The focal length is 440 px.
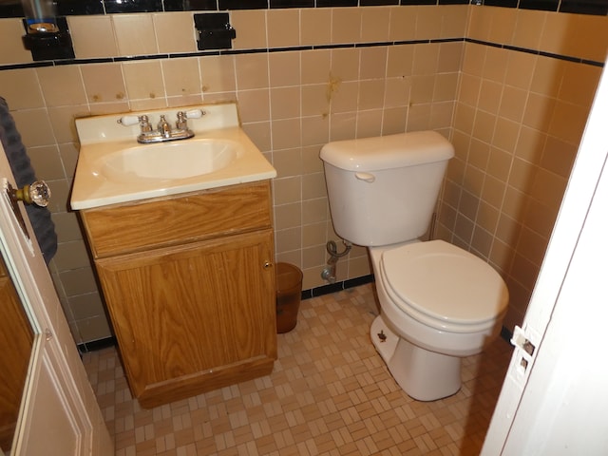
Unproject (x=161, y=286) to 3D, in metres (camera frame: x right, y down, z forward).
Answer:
(-0.41, 0.17, 1.27)

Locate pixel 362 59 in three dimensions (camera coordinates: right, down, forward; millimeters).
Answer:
(208, -601, 1581)

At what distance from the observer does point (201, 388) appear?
1558mm

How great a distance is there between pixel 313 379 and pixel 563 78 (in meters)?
1.30

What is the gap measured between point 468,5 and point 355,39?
46 cm

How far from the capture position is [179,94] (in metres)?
1.44

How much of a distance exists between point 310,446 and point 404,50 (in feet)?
4.59

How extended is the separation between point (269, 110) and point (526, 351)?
1241mm

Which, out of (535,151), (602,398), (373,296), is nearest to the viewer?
(602,398)

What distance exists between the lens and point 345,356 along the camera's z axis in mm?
1738

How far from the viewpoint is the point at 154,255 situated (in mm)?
1216

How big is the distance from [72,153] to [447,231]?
153cm

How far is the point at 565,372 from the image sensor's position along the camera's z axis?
47 cm

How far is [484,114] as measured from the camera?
1671 mm

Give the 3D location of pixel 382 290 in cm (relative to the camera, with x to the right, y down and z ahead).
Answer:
(26, 21, 147)

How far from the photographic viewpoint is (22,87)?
1.27 meters

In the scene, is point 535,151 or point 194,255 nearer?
point 194,255

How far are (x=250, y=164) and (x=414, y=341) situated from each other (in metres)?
0.74

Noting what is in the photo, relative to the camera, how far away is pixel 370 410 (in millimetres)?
1525

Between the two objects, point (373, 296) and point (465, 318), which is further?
point (373, 296)

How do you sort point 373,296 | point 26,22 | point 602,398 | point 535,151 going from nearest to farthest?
point 602,398, point 26,22, point 535,151, point 373,296

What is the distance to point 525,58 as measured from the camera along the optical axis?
1.45m

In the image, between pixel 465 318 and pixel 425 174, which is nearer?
pixel 465 318
